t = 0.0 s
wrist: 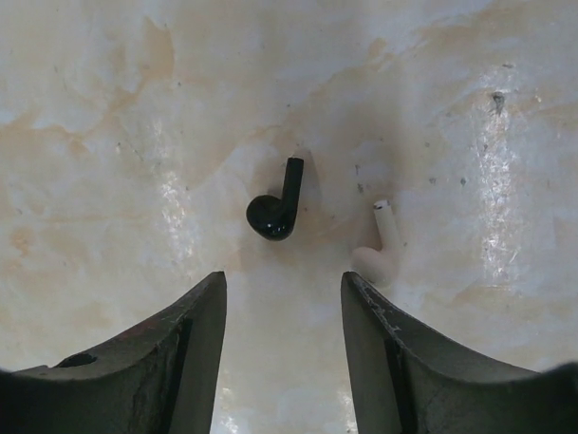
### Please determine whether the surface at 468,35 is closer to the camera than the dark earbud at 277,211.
Yes.

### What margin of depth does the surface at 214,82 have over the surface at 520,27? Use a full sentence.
The distance from the camera to the surface at 214,82 exceeds that to the surface at 520,27 by 2.5 cm.

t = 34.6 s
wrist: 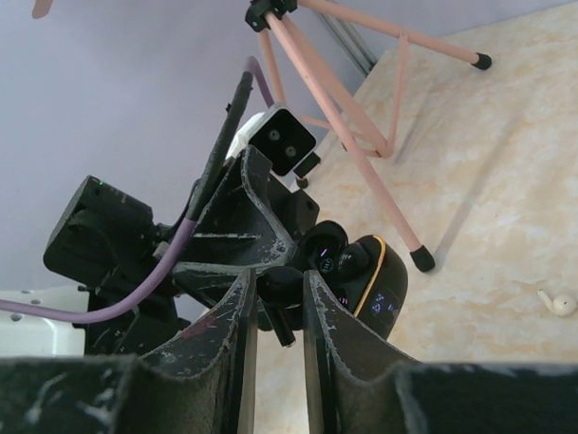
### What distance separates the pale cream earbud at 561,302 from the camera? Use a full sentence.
Measured from the camera, the pale cream earbud at 561,302 is 31.9 cm away.

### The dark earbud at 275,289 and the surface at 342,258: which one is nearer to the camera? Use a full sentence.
Of the two, the dark earbud at 275,289 and the surface at 342,258, the one nearest the camera is the dark earbud at 275,289.

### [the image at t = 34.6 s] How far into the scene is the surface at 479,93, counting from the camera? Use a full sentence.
The surface at 479,93 appears at a camera distance of 54.7 cm.

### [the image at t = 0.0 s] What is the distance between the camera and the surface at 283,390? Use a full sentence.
Looking through the camera, the surface at 283,390 is about 18.7 cm away.

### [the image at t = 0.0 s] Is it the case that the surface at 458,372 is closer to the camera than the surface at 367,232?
Yes.

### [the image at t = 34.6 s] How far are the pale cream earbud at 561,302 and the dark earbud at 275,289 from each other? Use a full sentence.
The distance of the pale cream earbud at 561,302 from the dark earbud at 275,289 is about 28.7 cm.

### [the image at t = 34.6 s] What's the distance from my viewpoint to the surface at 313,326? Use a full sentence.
The distance from the camera to the surface at 313,326 comes out to 9.4 cm.

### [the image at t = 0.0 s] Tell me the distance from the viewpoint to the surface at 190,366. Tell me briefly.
The surface at 190,366 is at a depth of 8.9 cm.

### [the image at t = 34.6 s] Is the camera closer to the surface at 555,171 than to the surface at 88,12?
Yes.

